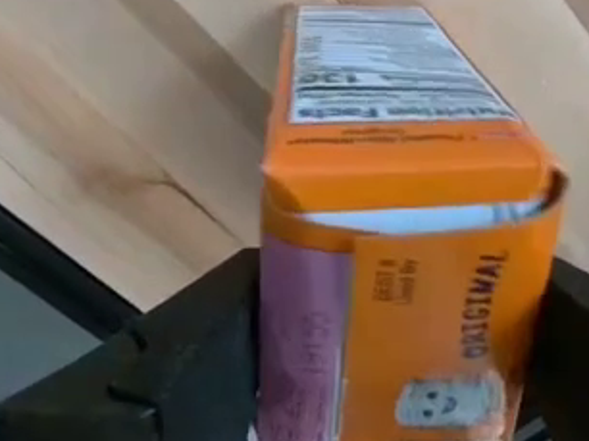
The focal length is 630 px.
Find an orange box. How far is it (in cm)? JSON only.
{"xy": [416, 181], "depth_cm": 7.6}
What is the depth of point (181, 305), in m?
0.08
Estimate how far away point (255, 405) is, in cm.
9.4
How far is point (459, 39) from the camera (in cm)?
19.8
